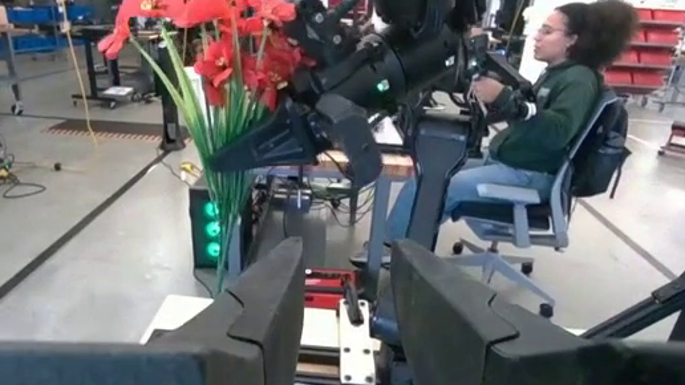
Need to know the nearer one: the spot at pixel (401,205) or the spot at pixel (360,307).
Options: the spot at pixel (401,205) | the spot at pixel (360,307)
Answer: the spot at pixel (360,307)
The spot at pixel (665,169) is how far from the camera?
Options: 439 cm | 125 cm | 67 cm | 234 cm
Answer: 439 cm
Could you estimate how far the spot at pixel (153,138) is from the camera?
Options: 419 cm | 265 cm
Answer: 419 cm
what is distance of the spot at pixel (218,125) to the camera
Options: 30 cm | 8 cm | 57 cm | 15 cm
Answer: 30 cm
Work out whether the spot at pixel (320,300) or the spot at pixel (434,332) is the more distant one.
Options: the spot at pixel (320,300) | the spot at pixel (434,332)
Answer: the spot at pixel (320,300)
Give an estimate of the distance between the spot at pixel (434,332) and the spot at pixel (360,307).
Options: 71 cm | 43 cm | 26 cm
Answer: 71 cm
